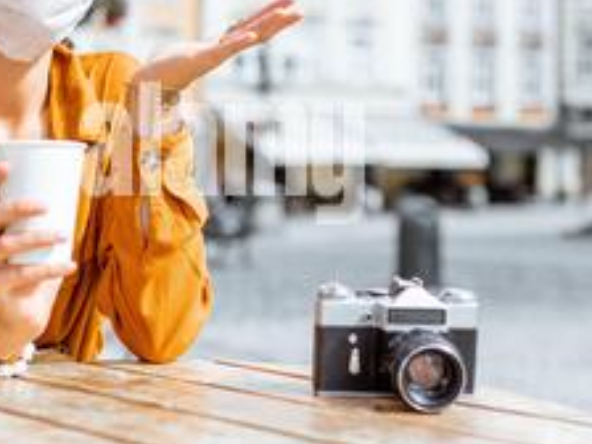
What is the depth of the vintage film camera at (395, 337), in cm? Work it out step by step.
Edges: (312, 344), (478, 344)
Actual size ~ 21.7 cm
Size in the image = 478 - 312 = 166 px
Focal length ~ 1320 px
Distance from the camera = focal length * actual size / size in the image = 1320 * 21.7 / 166 = 172.6 cm
